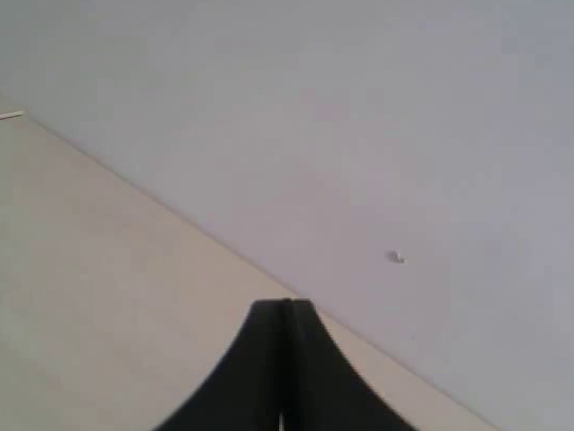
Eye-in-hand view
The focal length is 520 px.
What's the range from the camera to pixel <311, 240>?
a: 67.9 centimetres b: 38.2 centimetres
a
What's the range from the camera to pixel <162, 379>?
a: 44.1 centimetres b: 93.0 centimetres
a
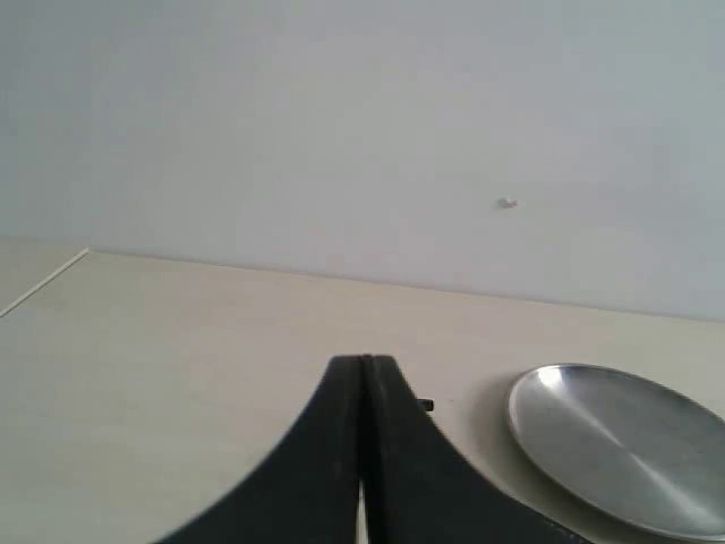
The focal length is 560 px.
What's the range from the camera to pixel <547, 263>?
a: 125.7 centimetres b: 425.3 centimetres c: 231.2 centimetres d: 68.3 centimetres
d
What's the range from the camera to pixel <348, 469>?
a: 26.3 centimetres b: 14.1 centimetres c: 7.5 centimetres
c
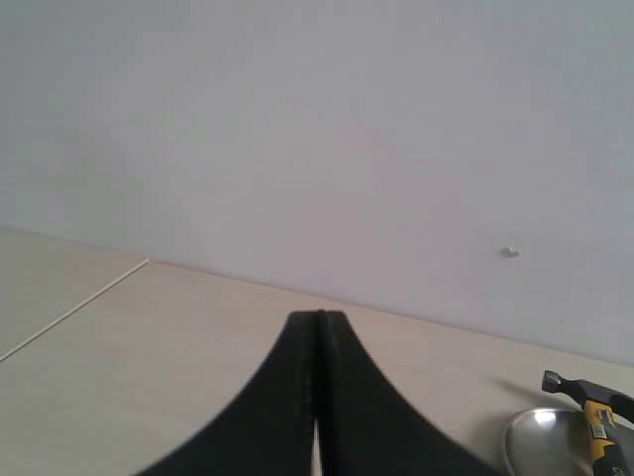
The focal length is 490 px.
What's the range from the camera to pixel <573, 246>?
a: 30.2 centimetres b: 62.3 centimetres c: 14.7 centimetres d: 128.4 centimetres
b
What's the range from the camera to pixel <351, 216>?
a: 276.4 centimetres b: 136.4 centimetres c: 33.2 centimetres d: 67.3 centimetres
d
